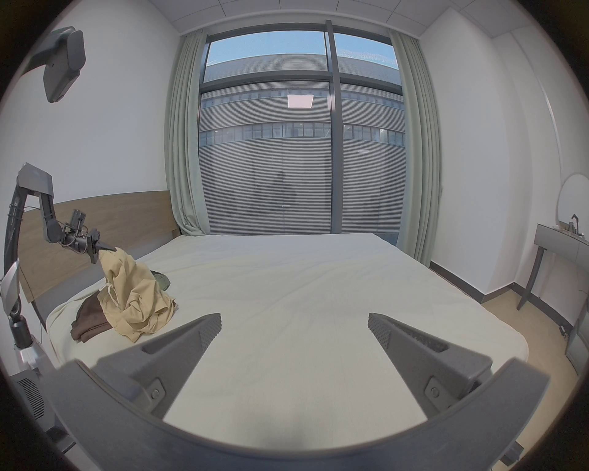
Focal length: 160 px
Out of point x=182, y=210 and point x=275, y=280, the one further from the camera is point x=182, y=210.
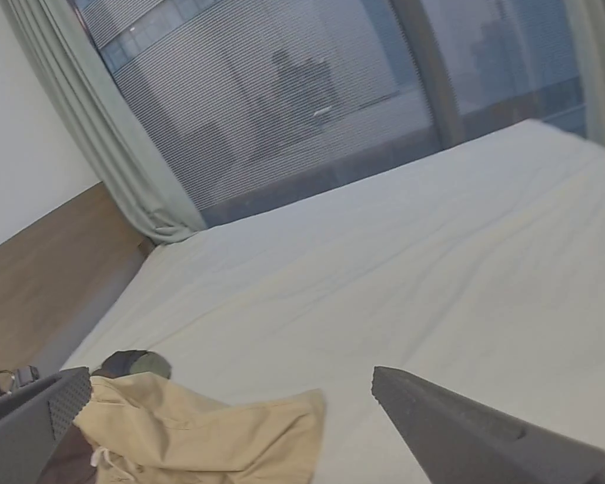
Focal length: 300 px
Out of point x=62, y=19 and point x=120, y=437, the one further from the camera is point x=62, y=19.
